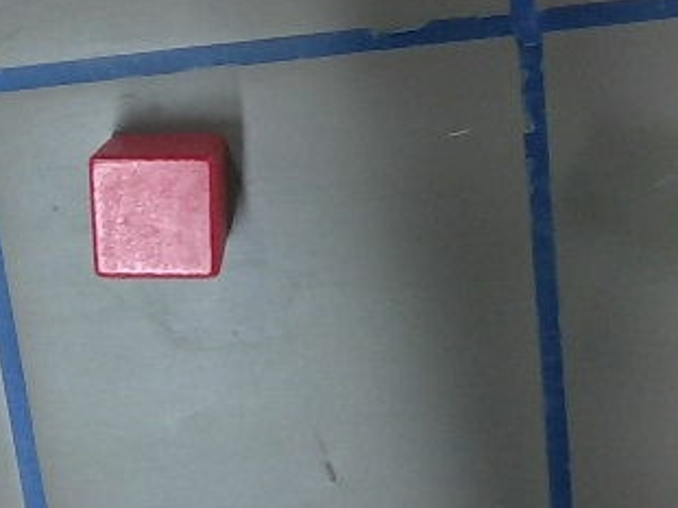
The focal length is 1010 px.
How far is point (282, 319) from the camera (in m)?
0.45
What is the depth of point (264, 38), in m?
0.42
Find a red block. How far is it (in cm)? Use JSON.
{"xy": [162, 188], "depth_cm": 38.4}
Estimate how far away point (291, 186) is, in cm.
43.5
